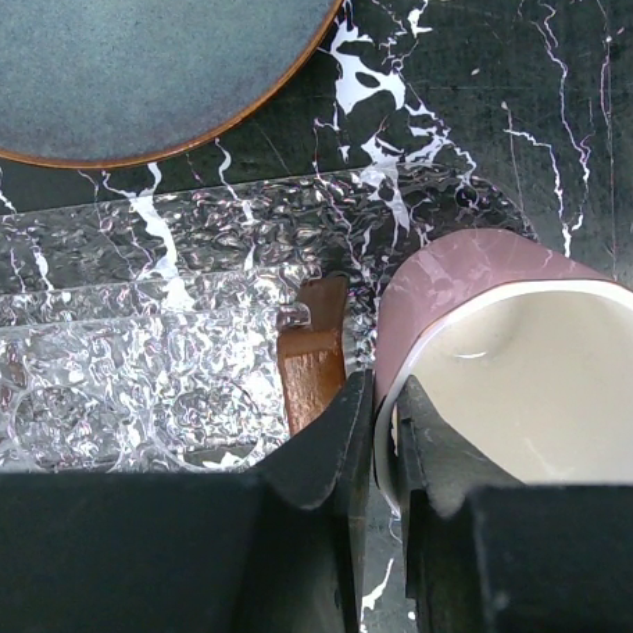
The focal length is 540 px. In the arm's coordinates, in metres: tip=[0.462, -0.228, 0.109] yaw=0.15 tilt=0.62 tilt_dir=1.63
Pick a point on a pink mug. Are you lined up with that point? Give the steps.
Pink mug: pixel (569, 379)
Spot straight below the gripper: (383, 382)
Offset right in the picture ≈ 0.067 m
Offset up in the picture ≈ -0.013 m
Picture right, in the arm's axes = (cos(yaw), sin(yaw)) = (cos(0.15), sin(0.15)) = (0.989, 0.149)
Picture up, in the arm's axes = (-sin(yaw), cos(yaw)) = (-0.149, 0.989)
Move = offset right × picture right + offset up × picture up = 0.067 × (0.989, 0.149) + (-0.013) × (-0.149, 0.989) = (0.068, -0.003) m
Goal = tip + move = (0.462, -0.228) + (0.068, -0.003) = (0.530, -0.231) m
Distance to move = √(0.068² + (-0.003)²) = 0.068 m
Lined up (within 0.02 m)? 0.068 ≥ 0.02, so no
